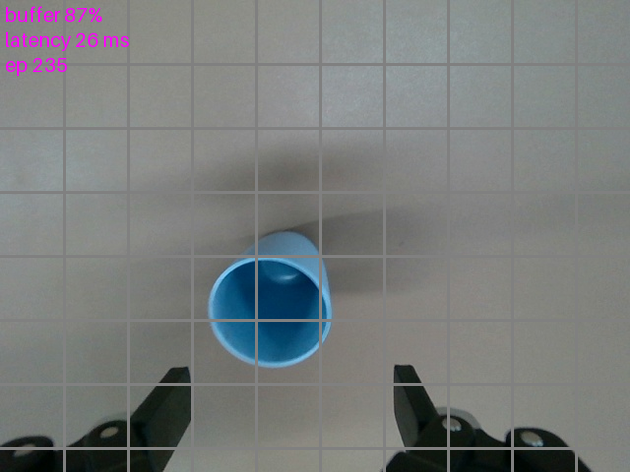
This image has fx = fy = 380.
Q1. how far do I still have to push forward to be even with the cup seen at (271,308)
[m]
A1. 0.150 m

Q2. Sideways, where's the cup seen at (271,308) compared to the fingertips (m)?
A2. left: 0.026 m

